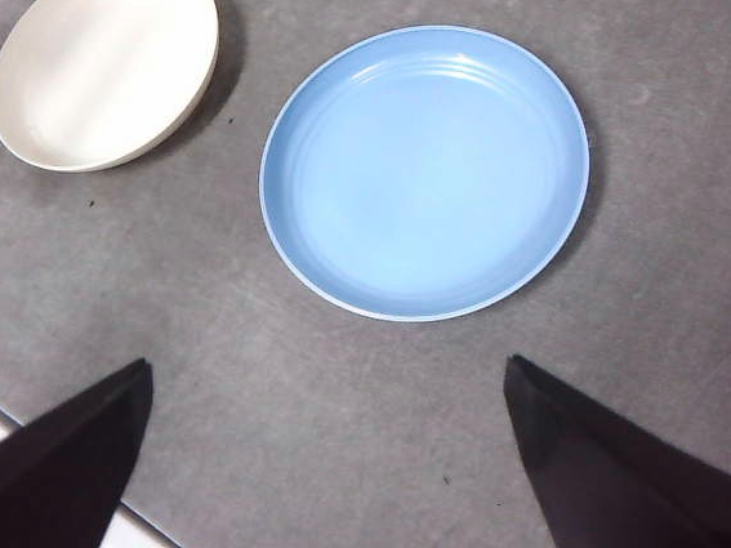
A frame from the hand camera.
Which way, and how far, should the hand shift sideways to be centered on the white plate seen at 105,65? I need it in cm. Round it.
left by 18 cm
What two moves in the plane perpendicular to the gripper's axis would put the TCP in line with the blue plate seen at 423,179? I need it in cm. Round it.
right by 6 cm; down by 3 cm
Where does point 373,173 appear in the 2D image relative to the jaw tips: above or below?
above
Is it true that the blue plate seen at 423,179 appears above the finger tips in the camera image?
yes
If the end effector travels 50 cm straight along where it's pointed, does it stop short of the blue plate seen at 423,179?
no
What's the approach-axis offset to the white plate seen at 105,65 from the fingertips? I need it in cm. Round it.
~40 cm
